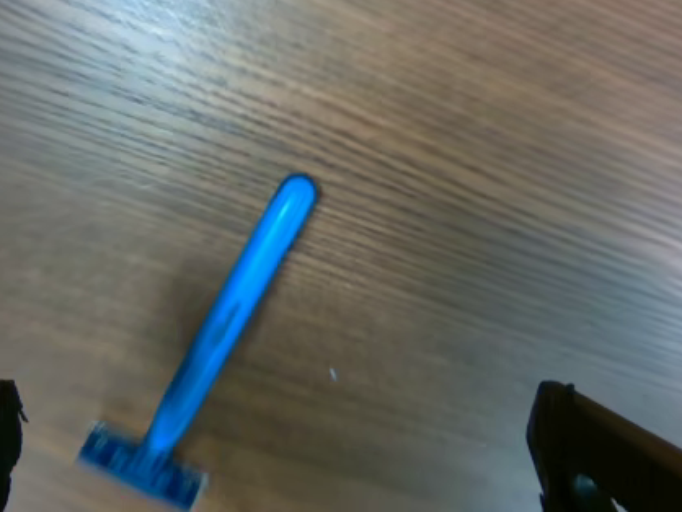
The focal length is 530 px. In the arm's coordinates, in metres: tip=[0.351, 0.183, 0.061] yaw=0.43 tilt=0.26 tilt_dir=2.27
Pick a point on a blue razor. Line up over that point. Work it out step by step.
Blue razor: pixel (141, 463)
Where the gripper would land: (290, 286)
Error right in the picture ≈ -0.046 m
Error up in the picture ≈ -0.058 m
Picture right, in the arm's axes = (cos(yaw), sin(yaw)) = (cos(0.43), sin(0.43)) = (0.909, 0.417)
Picture up, in the arm's axes = (-sin(yaw), cos(yaw)) = (-0.417, 0.909)
Move = error right * picture right + error up * picture up = -0.046 * (0.909, 0.417) + (-0.058) * (-0.417, 0.909) = (-0.018, -0.072) m
Target = tip + move = (0.351, 0.183) + (-0.018, -0.072) = (0.333, 0.111) m
Distance to move = sqrt((-0.018)^2 + (-0.072)^2) = 0.074 m
Already lined up (within 0.02 m)? 0.074 >= 0.02, so no
